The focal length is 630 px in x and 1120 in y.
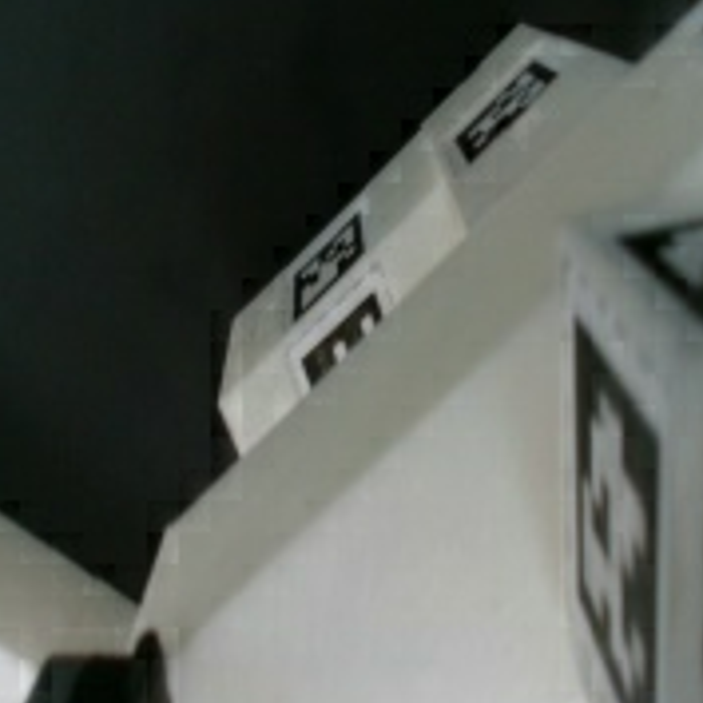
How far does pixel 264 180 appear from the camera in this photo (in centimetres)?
17.0

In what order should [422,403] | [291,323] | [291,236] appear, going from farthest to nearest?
1. [291,236]
2. [291,323]
3. [422,403]

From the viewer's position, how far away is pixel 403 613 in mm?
98

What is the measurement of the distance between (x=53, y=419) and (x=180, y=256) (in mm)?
48

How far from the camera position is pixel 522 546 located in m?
0.095

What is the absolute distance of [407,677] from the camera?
0.100 meters

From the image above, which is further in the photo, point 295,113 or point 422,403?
point 295,113

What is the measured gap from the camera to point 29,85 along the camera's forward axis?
0.167m

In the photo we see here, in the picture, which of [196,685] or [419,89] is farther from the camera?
[419,89]

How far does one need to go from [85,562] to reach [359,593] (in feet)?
0.423

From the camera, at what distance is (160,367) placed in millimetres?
182

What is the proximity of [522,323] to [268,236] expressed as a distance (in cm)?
9.8

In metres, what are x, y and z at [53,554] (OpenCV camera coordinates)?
(-0.090, 0.034, 0.193)

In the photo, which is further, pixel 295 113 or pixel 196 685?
pixel 295 113

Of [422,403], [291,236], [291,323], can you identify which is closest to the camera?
[422,403]

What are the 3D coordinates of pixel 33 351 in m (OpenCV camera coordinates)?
(-0.090, 0.000, 0.182)

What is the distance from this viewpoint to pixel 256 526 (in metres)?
0.104

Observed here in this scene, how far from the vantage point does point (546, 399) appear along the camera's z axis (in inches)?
3.55

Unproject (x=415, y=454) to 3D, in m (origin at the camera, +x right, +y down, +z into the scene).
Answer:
(0.009, 0.009, 0.093)

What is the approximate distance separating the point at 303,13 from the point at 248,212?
33 millimetres

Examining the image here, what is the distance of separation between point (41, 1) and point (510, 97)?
0.118 meters

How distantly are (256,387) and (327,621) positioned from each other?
0.056m

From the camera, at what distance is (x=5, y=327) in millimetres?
181
